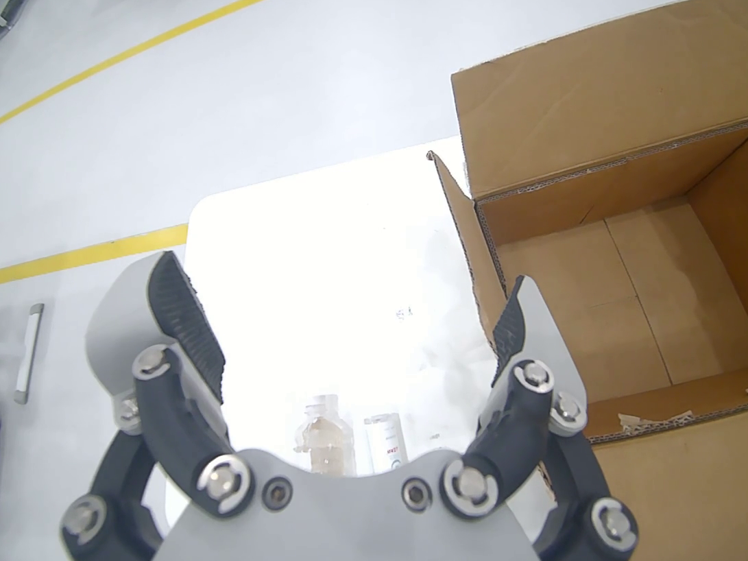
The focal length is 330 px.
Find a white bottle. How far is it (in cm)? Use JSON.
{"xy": [389, 439], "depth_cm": 40.8}
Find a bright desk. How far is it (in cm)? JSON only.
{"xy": [306, 254], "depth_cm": 55.4}
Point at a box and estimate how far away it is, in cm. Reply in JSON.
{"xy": [679, 482], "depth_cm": 20.6}
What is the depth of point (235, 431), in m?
0.501
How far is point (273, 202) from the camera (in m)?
0.604
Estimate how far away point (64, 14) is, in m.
2.583
